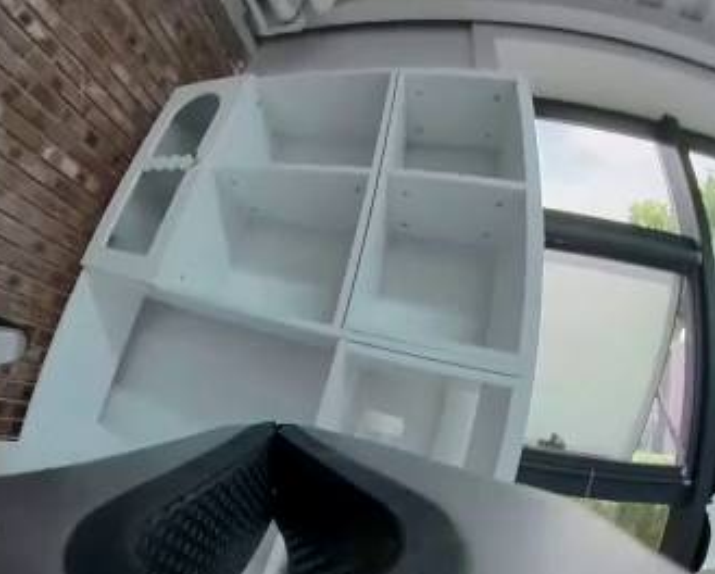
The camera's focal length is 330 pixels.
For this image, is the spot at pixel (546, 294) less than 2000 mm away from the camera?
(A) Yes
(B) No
A
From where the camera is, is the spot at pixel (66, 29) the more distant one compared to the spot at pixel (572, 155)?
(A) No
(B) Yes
A
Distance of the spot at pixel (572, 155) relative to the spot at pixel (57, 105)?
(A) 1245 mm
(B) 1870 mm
B
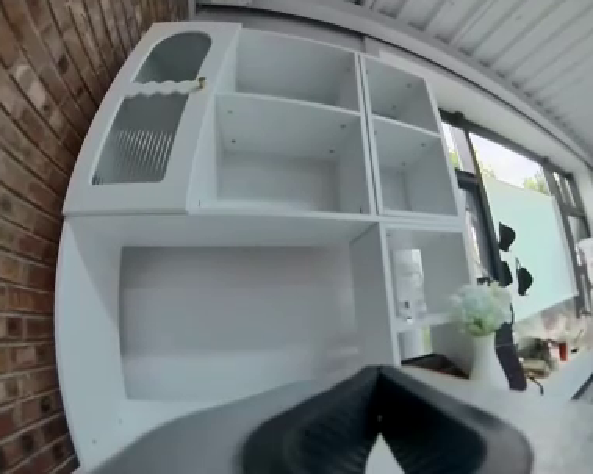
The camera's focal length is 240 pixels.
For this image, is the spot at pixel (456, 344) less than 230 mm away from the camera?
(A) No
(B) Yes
A
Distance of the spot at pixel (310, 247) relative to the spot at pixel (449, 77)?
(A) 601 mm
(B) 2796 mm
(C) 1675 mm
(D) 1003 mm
C
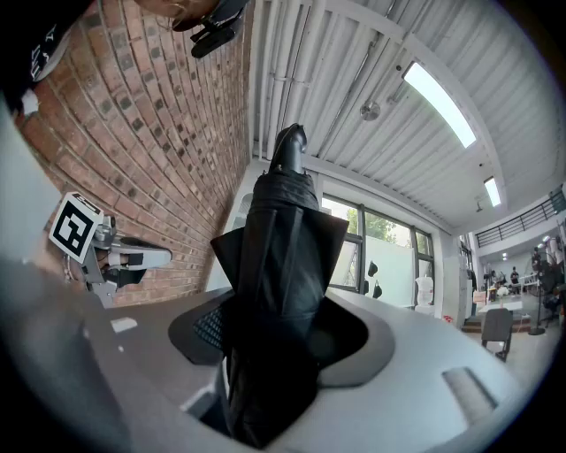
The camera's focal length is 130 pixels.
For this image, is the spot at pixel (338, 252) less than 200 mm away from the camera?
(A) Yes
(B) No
A
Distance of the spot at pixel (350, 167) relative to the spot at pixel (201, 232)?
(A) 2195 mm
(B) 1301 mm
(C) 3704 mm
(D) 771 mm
A
